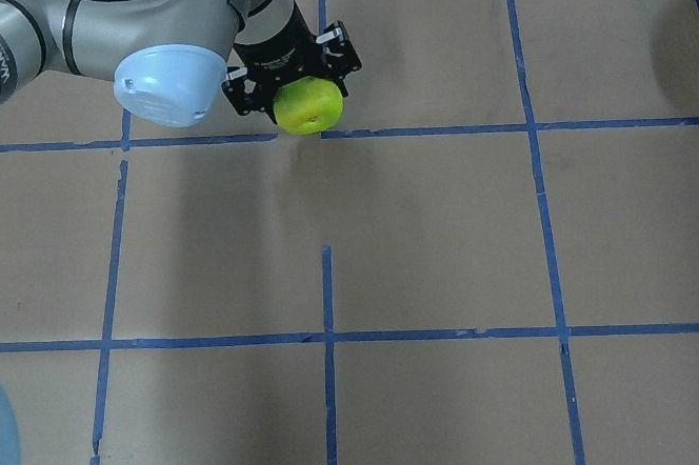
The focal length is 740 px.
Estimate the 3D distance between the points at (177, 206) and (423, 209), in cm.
28.5
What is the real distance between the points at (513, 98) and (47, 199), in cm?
56.9
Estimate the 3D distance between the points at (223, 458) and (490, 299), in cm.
32.3
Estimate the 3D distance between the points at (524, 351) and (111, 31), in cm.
52.7
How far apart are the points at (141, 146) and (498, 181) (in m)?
0.43
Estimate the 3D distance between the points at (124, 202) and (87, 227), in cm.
5.1
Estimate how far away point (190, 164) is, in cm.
87.6
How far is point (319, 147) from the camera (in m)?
0.87
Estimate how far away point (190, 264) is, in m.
0.83
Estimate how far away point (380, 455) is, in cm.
73.4
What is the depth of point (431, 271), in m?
0.81
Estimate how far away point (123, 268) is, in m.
0.83
